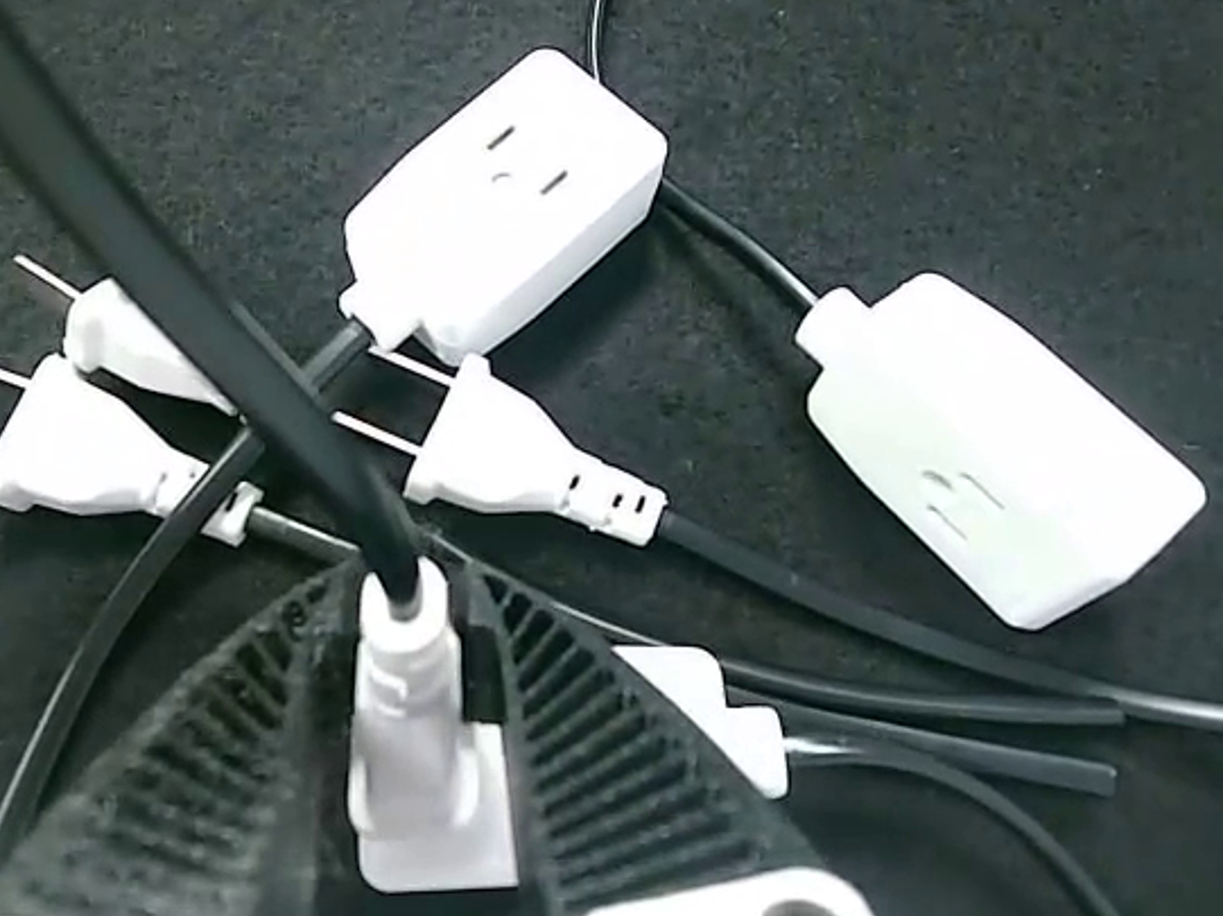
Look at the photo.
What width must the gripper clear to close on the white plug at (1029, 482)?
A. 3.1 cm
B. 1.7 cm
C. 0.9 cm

A.

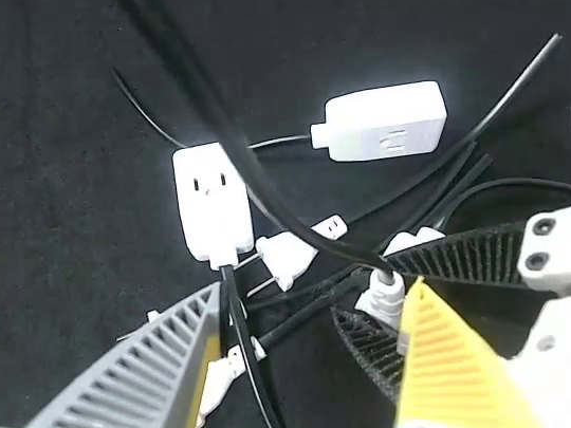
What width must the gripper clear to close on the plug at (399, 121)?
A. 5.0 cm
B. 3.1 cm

B.

